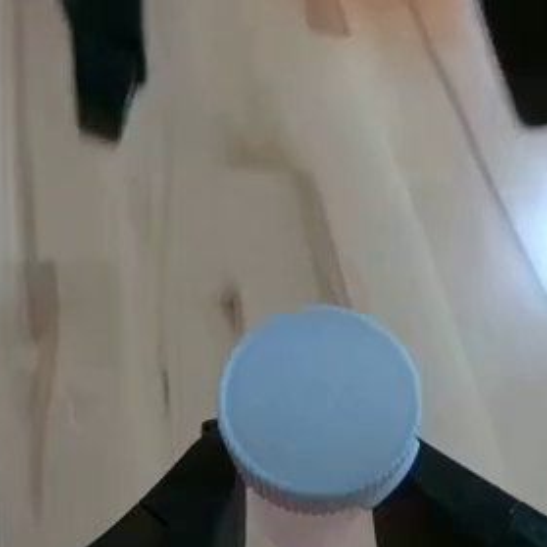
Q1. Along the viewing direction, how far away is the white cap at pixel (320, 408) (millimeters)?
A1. 79 millimeters.

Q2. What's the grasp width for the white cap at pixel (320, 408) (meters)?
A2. 0.025 meters.

